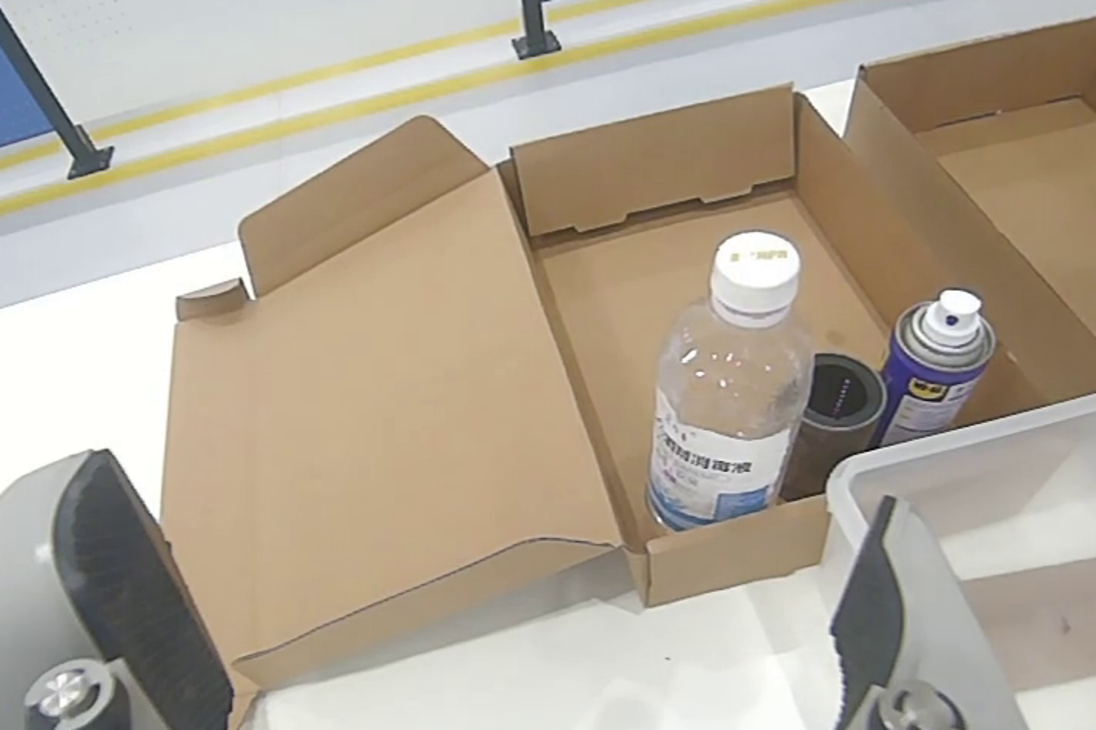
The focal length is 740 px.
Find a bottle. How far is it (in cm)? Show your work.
Pixel: (733, 377)
Edge pixels: (659, 375), (807, 388)
Apparent span = sqrt((807 - 659)^2 + (388 - 375)^2) = 149 px
True span: about 5.8 cm
Depth = focal length * true span / apparent span = 740 * 5.8 / 149 = 28.8 cm
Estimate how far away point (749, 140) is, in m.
0.518
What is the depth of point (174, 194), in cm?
216.9
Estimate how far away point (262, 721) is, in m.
0.383
